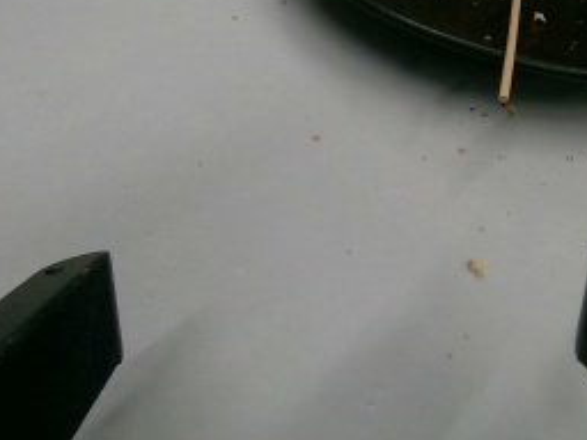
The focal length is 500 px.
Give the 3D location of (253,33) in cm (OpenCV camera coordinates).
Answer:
(-1.5, -7.0, 18.9)

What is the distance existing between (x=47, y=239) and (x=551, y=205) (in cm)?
14.4

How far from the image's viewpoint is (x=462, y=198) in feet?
0.487

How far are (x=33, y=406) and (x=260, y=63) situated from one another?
14.1 cm

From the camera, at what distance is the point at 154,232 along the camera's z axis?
0.433 ft

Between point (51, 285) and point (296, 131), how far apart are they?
0.100 metres

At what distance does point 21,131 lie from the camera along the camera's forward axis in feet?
0.492

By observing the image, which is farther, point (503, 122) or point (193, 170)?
point (503, 122)

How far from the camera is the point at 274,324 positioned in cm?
12.0

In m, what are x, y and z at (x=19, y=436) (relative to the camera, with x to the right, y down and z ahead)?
(-0.035, 0.028, 0.063)

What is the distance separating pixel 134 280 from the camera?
0.123 meters

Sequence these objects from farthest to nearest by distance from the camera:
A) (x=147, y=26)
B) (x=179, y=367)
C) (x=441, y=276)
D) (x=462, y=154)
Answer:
1. (x=147, y=26)
2. (x=462, y=154)
3. (x=441, y=276)
4. (x=179, y=367)

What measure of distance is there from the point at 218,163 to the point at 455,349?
83mm

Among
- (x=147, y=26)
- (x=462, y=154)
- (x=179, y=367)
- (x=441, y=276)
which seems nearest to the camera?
(x=179, y=367)

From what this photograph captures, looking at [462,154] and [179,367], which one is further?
[462,154]

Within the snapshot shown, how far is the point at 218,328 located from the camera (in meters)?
0.118

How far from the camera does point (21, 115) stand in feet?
0.505

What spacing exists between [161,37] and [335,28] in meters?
0.066

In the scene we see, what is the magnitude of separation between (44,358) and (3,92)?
123 mm

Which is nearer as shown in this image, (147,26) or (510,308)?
(510,308)

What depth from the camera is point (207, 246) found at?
0.131 metres

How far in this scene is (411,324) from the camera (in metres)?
0.123

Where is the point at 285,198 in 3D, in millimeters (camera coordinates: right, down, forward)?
(-2, -6, 143)
